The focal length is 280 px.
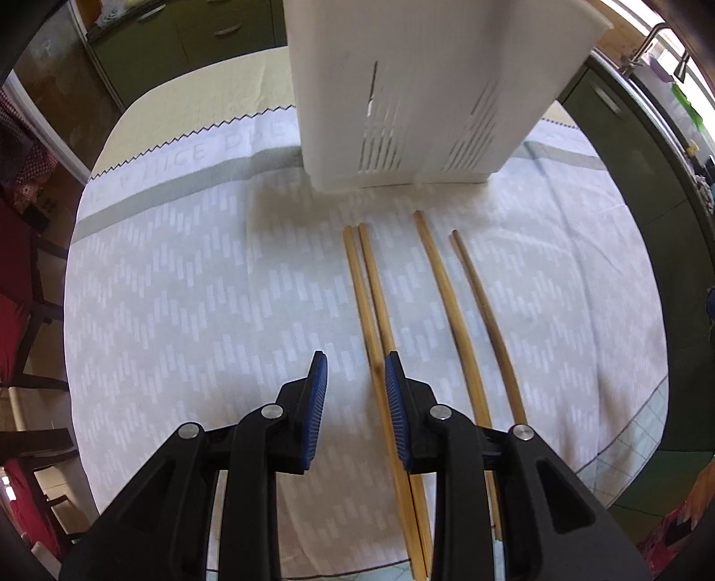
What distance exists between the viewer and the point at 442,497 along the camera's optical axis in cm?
5.0

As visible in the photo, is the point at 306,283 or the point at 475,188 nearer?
the point at 306,283

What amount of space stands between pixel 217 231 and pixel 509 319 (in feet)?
0.63

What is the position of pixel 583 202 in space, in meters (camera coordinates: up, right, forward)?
(0.089, 0.224, 0.189)

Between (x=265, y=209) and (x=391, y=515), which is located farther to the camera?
(x=265, y=209)

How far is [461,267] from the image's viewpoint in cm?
16.0

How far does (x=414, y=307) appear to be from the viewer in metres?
0.15

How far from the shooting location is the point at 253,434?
6.7 cm

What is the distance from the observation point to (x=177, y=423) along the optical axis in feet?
0.41

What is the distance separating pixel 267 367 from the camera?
0.451 feet

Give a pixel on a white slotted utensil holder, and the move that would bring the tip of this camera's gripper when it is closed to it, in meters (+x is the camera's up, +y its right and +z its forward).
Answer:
(402,112), offset (0.117, 0.022, -0.026)

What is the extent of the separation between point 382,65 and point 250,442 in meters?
0.13

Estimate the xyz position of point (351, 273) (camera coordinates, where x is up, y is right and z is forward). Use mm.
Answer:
(11, -2, 153)

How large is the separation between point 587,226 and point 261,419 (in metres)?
0.28

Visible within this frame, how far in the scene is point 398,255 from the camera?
0.519ft

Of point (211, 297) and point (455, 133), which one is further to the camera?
point (211, 297)

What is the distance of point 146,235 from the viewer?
0.496ft

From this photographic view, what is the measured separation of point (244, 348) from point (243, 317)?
0.02 metres
